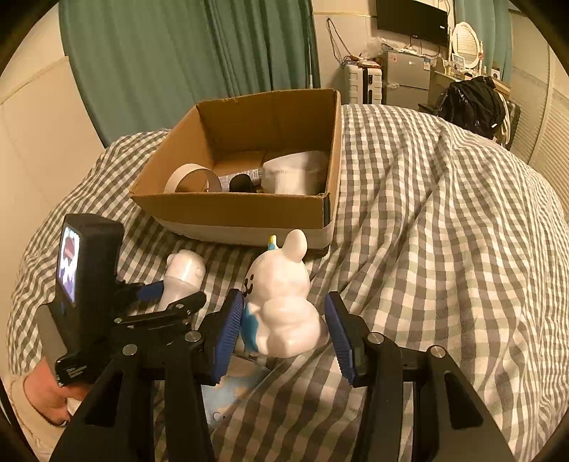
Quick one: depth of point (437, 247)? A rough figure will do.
166 millimeters
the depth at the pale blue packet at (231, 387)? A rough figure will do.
148 millimeters
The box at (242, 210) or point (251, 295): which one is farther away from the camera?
the box at (242, 210)
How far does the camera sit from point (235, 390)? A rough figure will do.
146 millimeters
